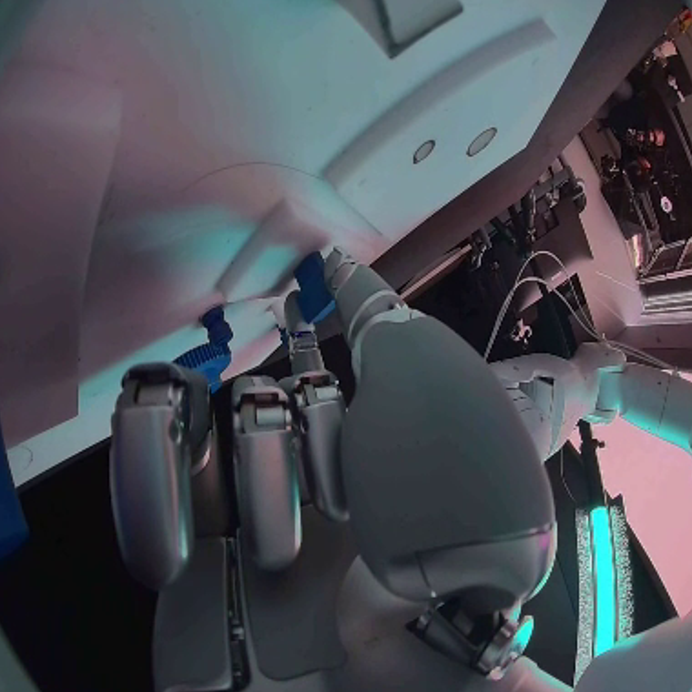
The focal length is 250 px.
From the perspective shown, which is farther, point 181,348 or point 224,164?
point 181,348

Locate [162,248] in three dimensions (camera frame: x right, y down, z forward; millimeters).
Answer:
(-60, -26, 66)

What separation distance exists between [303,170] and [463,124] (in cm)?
7.7

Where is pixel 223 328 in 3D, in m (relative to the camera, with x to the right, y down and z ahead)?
(-0.069, -0.008, 0.130)

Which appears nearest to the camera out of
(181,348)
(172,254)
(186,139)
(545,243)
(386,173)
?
(186,139)

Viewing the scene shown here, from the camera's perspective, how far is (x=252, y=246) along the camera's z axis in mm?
100

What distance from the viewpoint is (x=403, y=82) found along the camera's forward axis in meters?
0.066

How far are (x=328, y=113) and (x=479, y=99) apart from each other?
0.225ft

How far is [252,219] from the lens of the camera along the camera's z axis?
0.088 m

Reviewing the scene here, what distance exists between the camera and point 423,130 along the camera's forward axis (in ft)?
0.273

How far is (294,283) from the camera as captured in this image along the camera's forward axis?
153mm

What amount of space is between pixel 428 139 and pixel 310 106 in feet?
0.193

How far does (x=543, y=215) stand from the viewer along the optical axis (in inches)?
40.19

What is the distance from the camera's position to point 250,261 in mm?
104

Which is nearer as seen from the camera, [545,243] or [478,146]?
[478,146]

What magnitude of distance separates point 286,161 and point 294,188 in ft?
0.047

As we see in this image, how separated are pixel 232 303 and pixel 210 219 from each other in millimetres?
71

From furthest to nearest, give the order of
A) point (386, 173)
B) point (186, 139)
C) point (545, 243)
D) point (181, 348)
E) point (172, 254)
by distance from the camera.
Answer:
point (545, 243) → point (181, 348) → point (386, 173) → point (172, 254) → point (186, 139)

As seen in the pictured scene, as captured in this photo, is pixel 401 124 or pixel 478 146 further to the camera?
pixel 478 146

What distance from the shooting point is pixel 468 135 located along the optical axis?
101 mm

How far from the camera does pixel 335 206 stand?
115 millimetres

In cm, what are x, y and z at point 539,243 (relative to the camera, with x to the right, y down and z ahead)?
(105.5, -46.3, 105.2)

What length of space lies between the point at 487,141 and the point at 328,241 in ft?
0.361
